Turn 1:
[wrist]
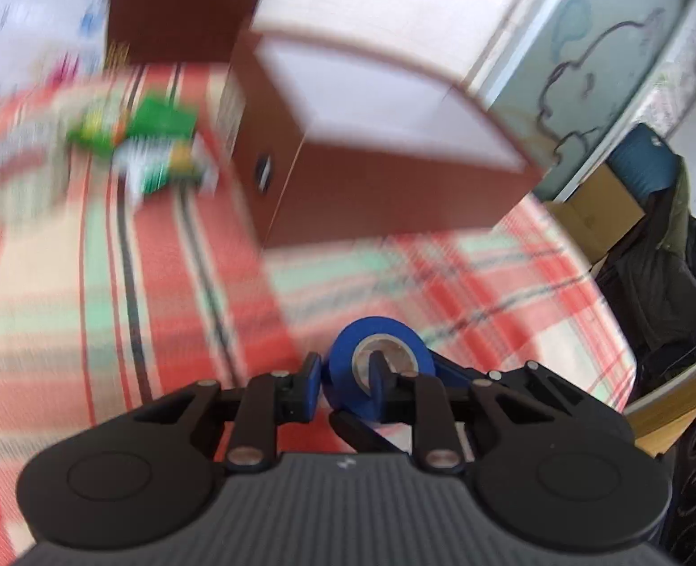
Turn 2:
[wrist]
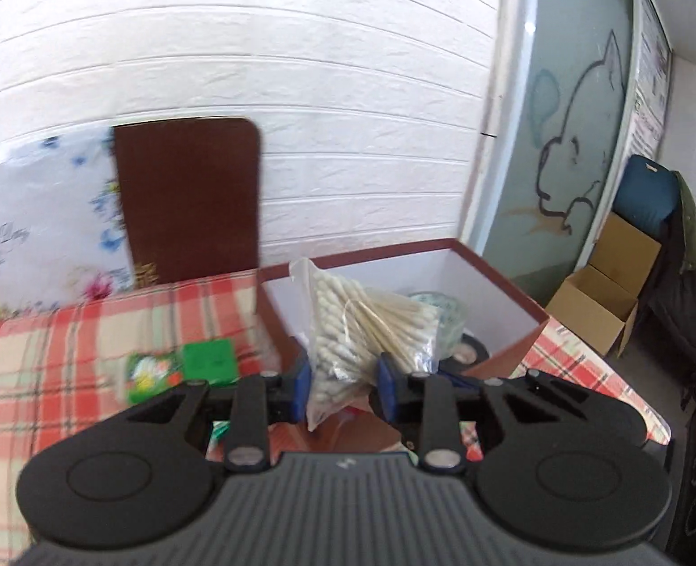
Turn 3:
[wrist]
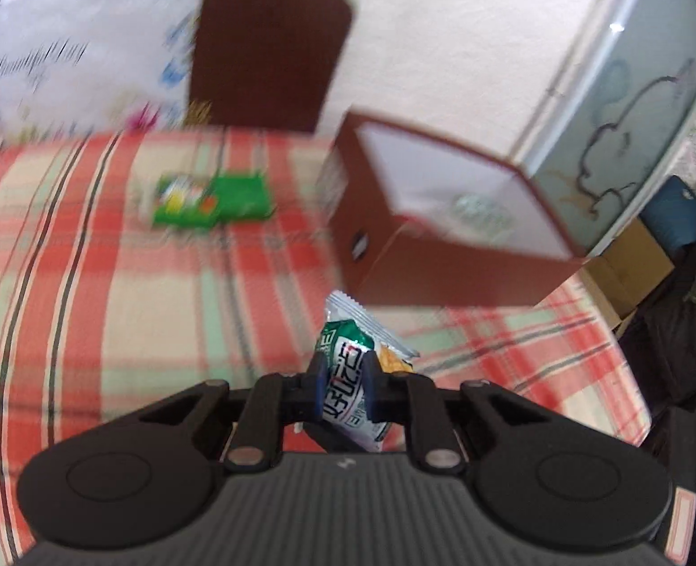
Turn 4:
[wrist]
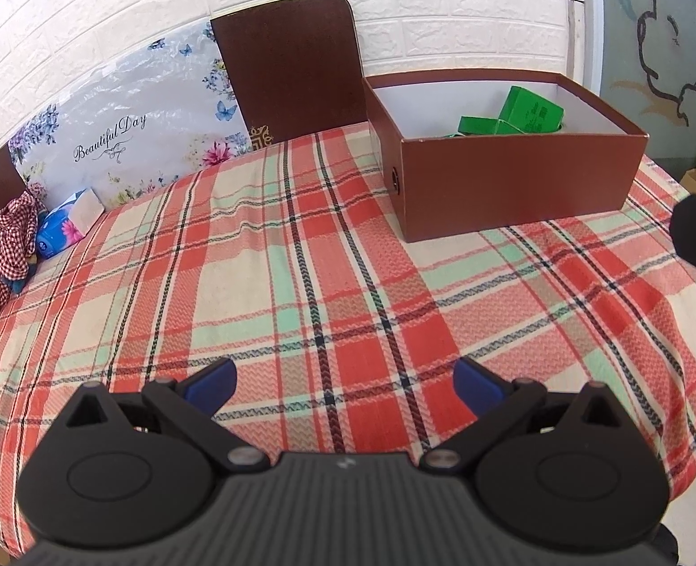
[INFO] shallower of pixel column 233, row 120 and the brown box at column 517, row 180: the brown box at column 517, row 180
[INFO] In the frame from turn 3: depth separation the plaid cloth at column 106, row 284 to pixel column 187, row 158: 5 inches
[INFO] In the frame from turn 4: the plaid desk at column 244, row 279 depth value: 12 inches
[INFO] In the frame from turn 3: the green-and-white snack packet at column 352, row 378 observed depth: 6 inches
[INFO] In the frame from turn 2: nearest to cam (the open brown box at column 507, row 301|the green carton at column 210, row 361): the green carton
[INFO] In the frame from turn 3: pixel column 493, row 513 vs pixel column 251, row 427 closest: pixel column 493, row 513
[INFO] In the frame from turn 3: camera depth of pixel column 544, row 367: 13 inches
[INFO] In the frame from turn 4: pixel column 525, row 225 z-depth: 12 inches
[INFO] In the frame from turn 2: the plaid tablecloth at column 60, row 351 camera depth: 12 inches
